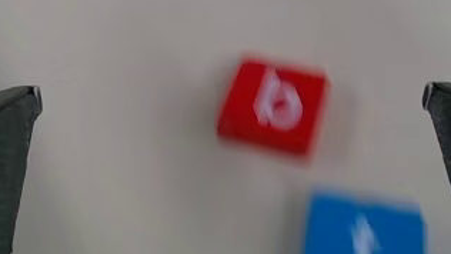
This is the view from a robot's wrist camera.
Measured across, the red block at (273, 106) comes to 1.3 inches.
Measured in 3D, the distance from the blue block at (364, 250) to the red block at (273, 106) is 2.2 inches.
